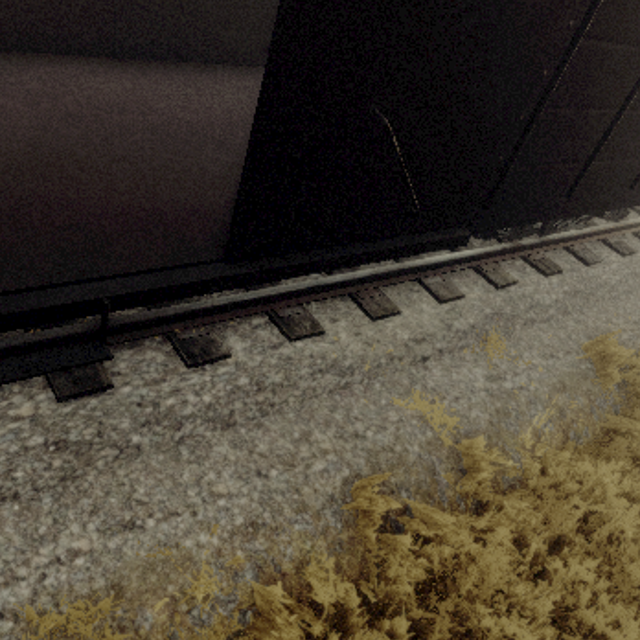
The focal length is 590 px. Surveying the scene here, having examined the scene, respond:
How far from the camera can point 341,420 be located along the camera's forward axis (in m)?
5.01

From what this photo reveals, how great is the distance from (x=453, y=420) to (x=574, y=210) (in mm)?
2790

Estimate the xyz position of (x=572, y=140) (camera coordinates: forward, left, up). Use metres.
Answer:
(5.46, -2.22, 1.56)

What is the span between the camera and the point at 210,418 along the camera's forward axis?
4.53m

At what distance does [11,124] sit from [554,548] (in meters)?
5.70

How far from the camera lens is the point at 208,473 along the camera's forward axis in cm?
420

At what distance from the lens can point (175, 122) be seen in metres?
5.20

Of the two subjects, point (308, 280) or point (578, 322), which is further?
point (578, 322)

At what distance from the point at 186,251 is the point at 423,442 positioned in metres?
2.70

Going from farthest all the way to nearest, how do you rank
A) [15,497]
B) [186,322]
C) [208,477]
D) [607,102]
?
[607,102] > [186,322] > [208,477] > [15,497]

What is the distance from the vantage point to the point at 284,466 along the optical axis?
4.45 metres

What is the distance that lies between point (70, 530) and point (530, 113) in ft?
14.8

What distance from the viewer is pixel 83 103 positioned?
4965mm

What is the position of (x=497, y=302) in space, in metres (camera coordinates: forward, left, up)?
(7.06, -2.06, 0.17)

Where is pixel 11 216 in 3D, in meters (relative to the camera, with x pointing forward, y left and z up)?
(3.52, 1.88, 0.62)

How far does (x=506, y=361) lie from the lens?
6.43 meters

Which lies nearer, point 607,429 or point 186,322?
point 186,322

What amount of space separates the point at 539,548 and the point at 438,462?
1059 millimetres

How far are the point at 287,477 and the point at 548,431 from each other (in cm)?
302

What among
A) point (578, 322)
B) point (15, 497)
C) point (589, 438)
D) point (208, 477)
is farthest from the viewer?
point (578, 322)

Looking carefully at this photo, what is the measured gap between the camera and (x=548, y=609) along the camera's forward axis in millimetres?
4418

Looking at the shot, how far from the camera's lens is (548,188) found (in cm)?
579

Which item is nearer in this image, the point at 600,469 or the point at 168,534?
the point at 168,534
